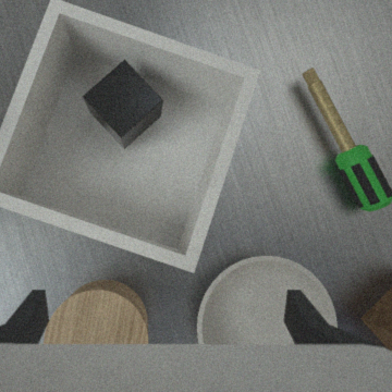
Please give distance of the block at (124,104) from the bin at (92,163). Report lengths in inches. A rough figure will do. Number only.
2
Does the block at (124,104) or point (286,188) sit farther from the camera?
point (286,188)
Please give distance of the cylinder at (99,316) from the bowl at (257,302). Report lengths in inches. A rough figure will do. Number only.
4
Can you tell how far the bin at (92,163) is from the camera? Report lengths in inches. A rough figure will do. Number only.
9
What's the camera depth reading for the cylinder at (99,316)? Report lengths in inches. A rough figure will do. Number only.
8
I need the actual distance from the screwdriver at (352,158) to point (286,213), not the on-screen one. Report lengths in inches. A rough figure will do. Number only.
2
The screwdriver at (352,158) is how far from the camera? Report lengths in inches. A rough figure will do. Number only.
10
